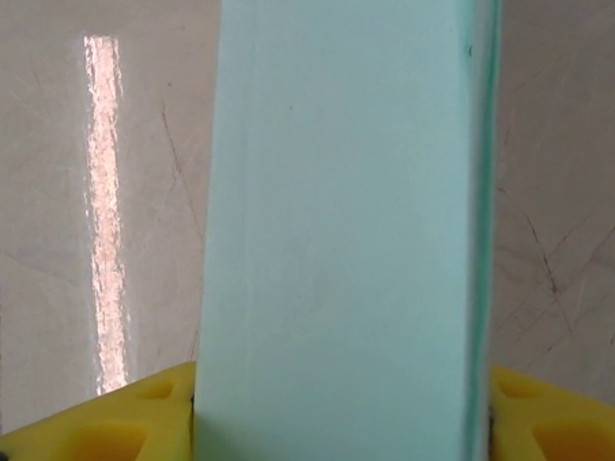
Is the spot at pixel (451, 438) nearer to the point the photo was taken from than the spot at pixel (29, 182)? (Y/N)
Y.
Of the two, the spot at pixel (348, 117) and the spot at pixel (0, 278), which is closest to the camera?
spot at pixel (348, 117)
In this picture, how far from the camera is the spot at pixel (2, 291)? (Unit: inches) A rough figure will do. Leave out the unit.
7
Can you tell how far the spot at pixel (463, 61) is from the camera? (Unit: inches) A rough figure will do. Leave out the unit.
3
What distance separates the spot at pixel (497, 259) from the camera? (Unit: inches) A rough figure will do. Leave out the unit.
7
